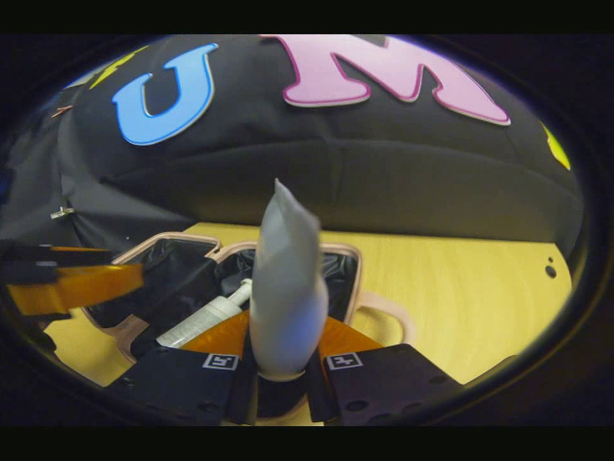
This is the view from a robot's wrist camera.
Is the pump bottle at (208, 316) farther from the camera than the spot at (214, 356), or is it the other way around?

The pump bottle at (208, 316).

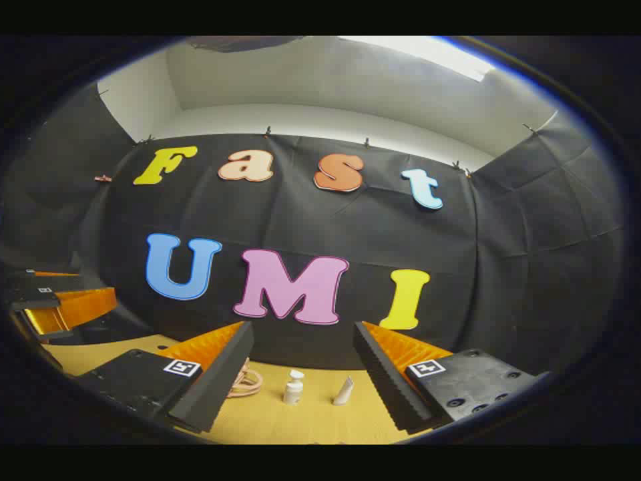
Is the suitcase handle at (246, 383) farther from the camera than the spot at (399, 232), or is it the other way around?

The spot at (399, 232).

